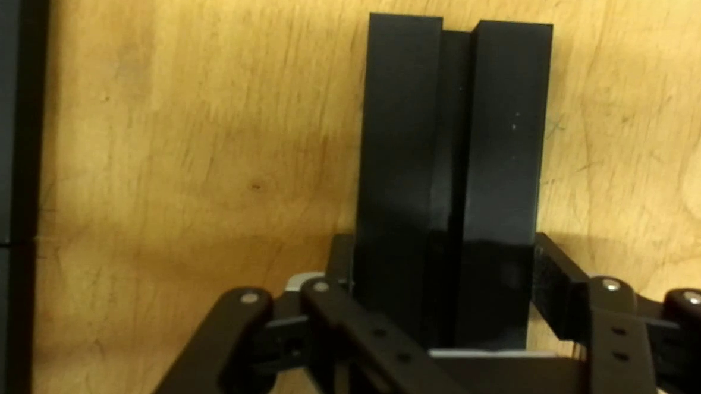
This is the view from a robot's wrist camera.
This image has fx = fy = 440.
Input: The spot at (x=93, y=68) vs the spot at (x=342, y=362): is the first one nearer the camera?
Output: No
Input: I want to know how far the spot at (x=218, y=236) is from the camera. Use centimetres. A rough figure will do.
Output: 17 centimetres
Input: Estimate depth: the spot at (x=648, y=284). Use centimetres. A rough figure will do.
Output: 17 centimetres
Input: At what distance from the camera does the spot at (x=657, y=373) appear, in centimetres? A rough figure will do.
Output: 11 centimetres
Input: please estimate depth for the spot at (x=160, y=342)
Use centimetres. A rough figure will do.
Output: 17 centimetres
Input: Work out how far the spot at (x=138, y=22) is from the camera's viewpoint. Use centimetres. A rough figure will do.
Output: 16 centimetres
